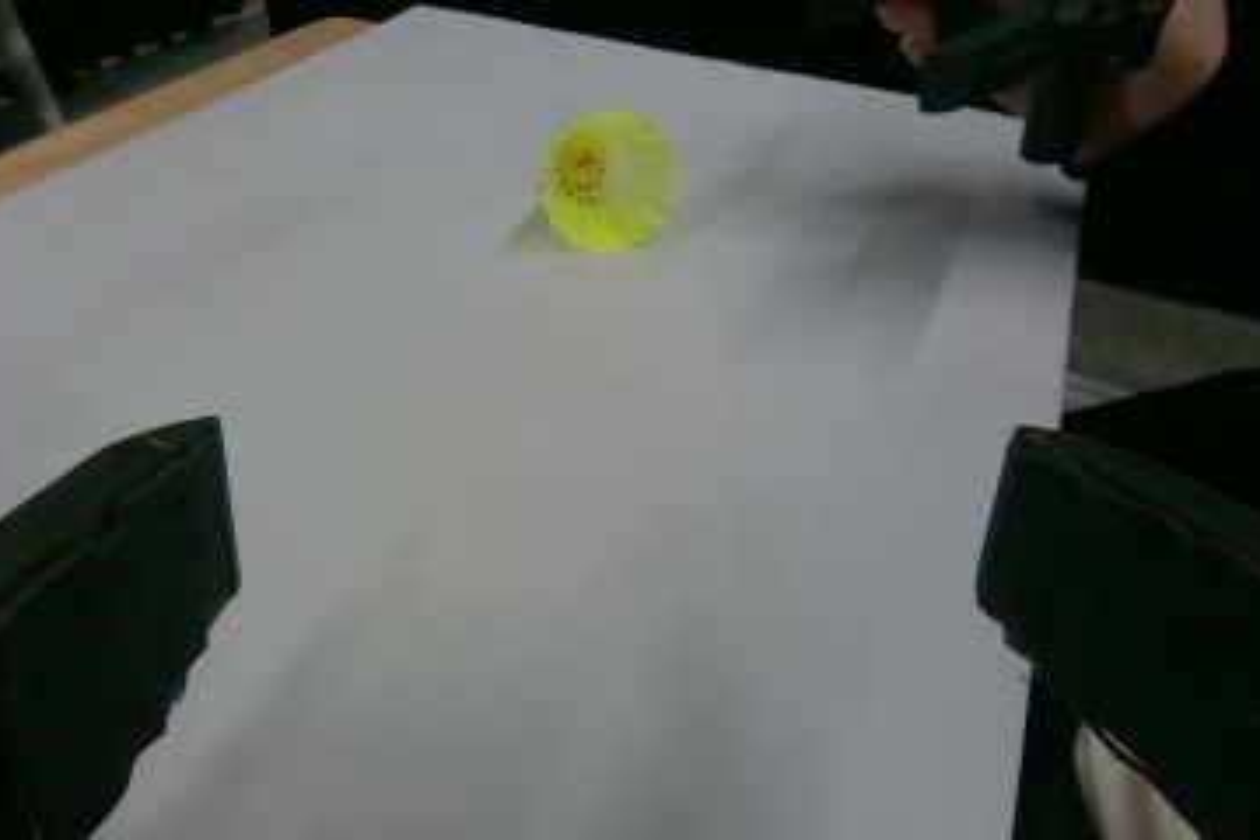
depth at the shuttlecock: 35.6 cm.
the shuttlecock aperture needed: 6.3 cm.
